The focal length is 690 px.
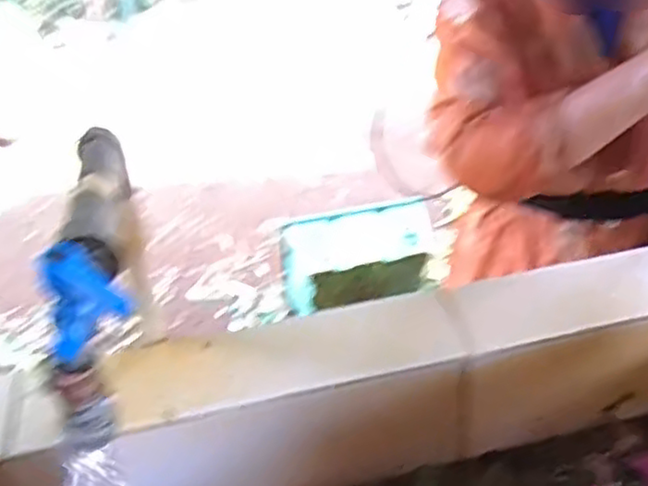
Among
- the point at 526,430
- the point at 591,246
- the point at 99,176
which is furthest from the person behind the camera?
the point at 591,246

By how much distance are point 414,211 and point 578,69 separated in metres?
1.413

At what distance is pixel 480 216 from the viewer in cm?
103.2

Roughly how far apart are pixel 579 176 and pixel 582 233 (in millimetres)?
189

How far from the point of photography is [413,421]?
0.668m

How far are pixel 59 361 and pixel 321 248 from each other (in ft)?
6.260

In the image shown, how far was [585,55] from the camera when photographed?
0.878 meters

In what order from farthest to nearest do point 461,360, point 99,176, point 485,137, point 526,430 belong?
point 485,137
point 526,430
point 461,360
point 99,176

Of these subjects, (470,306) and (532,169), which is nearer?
(470,306)

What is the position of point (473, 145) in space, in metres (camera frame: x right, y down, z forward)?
(0.173, -0.113, 0.793)

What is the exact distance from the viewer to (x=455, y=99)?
2.766ft

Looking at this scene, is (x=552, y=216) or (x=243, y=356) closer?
(x=243, y=356)

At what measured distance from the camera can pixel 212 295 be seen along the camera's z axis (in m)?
2.695

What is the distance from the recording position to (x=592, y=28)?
2.886 feet

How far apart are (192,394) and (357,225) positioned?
5.455ft

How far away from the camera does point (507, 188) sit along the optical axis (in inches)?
30.81

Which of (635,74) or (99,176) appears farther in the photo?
(635,74)

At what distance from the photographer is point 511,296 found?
2.175ft

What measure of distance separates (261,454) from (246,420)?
4.6 cm

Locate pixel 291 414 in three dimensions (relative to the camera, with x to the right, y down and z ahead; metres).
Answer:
(-0.028, 0.149, 0.606)

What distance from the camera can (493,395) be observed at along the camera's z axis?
662 millimetres

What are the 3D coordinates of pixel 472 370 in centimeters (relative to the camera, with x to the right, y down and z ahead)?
(13.8, 11.9, 63.6)

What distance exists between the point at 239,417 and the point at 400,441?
0.586ft
